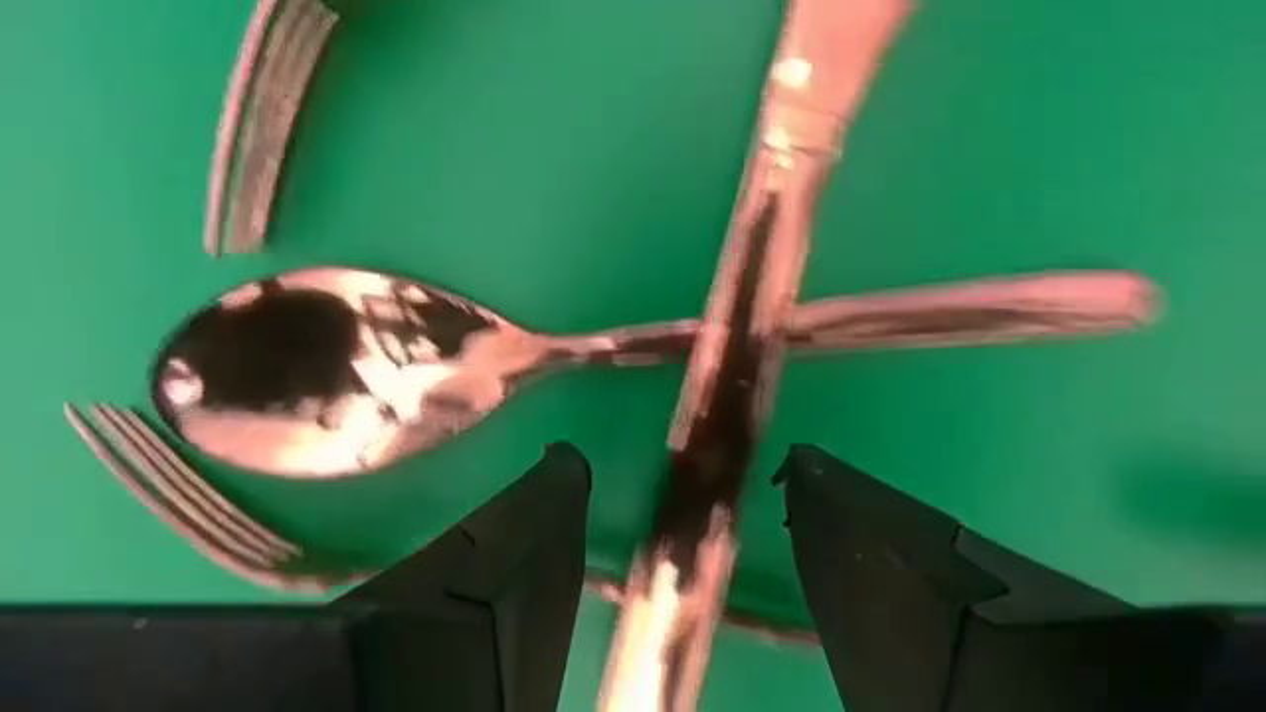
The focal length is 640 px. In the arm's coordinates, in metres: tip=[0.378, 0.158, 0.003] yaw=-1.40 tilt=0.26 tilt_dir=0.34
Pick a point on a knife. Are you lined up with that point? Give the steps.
Knife: pixel (732, 376)
Spot straight below the gripper: (697, 472)
Gap right in the picture: about 0.006 m
Gap up in the picture: about 0.017 m
Picture right, in the arm's axes = (cos(yaw), sin(yaw)) = (cos(-1.40), sin(-1.40)) = (0.170, -0.985)
Picture up, in the arm's axes = (-sin(yaw), cos(yaw)) = (0.985, 0.170)
Move = gap right * picture right + gap up * picture up = 0.006 * (0.170, -0.985) + 0.017 * (0.985, 0.170) = (0.018, -0.003) m
Goal = tip + move = (0.378, 0.158) + (0.018, -0.003) = (0.396, 0.155) m
Length of the move = sqrt(0.018^2 + (-0.003)^2) = 0.018 m
Lined up (within 0.02 m)? 0.018 < 0.02, so yes
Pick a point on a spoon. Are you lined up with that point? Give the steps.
Spoon: pixel (339, 372)
Spot straight below the gripper: (697, 472)
Gap right in the picture: about -0.057 m
Gap up in the picture: about 0.019 m
Picture right, in the arm's axes = (cos(yaw), sin(yaw)) = (cos(-1.40), sin(-1.40)) = (0.170, -0.985)
Picture up, in the arm's axes = (-sin(yaw), cos(yaw)) = (0.985, 0.170)
Move = gap right * picture right + gap up * picture up = -0.057 * (0.170, -0.985) + 0.019 * (0.985, 0.170) = (0.009, 0.059) m
Goal = tip + move = (0.378, 0.158) + (0.009, 0.059) = (0.387, 0.217) m
Length of the move = sqrt(0.009^2 + 0.059^2) = 0.060 m
Lined up (within 0.02 m)? 0.060 >= 0.02, so no
